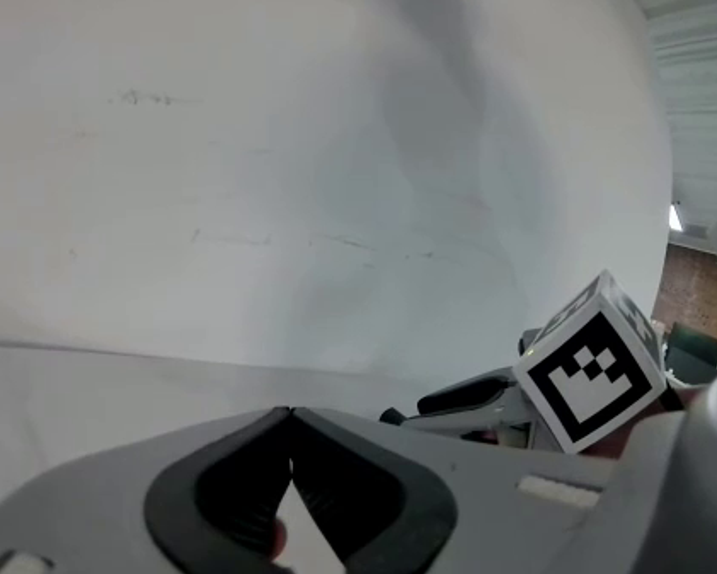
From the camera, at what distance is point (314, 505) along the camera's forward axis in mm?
87

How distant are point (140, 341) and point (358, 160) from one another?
1.151 ft

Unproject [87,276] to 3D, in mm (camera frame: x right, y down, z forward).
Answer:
(-315, -12, 197)

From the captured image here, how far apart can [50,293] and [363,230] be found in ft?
1.370

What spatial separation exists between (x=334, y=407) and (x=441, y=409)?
113 millimetres

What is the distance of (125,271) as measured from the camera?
21.6 cm

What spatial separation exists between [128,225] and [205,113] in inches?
6.07

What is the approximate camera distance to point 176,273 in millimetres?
241

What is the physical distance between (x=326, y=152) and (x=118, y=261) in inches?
10.84

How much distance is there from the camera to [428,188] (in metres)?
0.330

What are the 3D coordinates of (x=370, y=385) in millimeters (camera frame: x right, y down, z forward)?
(19, 132, 339)

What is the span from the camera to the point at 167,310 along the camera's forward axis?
246mm

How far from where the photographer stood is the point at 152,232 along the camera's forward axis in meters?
0.220

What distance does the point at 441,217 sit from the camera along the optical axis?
1.140ft

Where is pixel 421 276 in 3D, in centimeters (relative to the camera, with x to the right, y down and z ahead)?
(8.6, -1.4, 35.8)

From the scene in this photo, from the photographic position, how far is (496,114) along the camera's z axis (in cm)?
34.4

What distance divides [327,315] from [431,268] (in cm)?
15.7

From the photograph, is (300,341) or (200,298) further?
(300,341)

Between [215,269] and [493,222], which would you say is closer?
[215,269]

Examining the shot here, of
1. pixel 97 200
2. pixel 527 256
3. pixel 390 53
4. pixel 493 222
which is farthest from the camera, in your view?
pixel 527 256

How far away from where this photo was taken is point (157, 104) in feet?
0.610

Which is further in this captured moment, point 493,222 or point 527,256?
point 527,256

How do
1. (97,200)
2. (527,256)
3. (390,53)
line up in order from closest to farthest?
(97,200) → (390,53) → (527,256)
